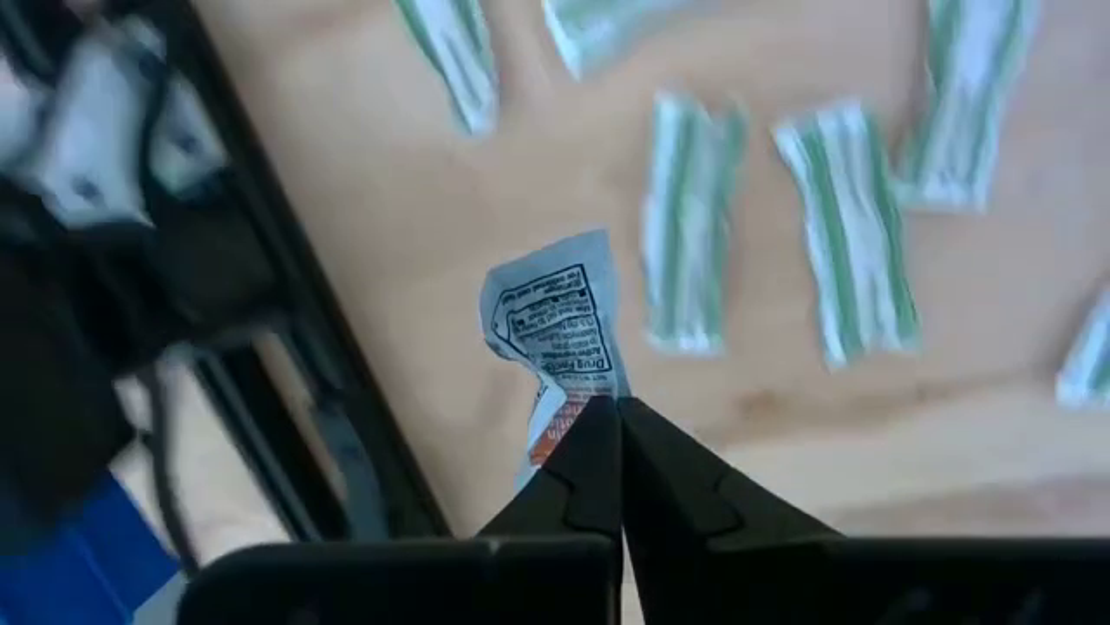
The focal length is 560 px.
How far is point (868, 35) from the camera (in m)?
0.165
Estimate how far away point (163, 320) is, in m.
0.171
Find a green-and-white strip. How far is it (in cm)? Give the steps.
Location: (829, 141)
Edge pixels: (822, 110), (877, 348)
Apparent size = √((877 - 822)² + (348 - 110)²) = 244 px
Actual size ≈ 8.4 cm
Depth = focal length · actual size / apparent size = 560 · 8.4 / 244 = 19.3 cm
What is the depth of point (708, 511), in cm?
6.3
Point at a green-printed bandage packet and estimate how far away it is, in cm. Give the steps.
Location: (699, 139)
Edge pixels: (675, 351), (702, 108)
Apparent size = √((702 - 675)² + (351 - 108)²) = 244 px
Actual size ≈ 8.7 cm
Depth = focal length · actual size / apparent size = 560 · 8.7 / 244 = 20.0 cm
